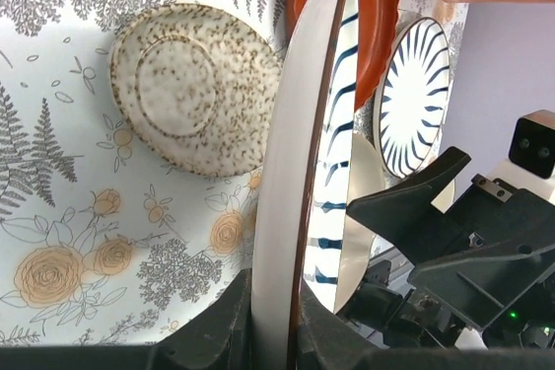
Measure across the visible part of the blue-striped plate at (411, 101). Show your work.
Physical span ≈ 20.0 cm
Opposite edges: (393, 173), (430, 18)
Apparent span = √((430 - 393)² + (173 - 18)²) = 159 px
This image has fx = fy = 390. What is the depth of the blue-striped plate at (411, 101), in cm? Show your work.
Depth = focal length · physical span / apparent span = 390 · 20.0 / 159 = 49.1 cm
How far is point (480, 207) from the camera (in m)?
0.315
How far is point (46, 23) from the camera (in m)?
0.201
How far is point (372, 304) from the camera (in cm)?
53.6
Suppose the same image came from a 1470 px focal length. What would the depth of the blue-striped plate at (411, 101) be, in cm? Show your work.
Depth = focal length · physical span / apparent span = 1470 · 20.0 / 159 = 184.9 cm
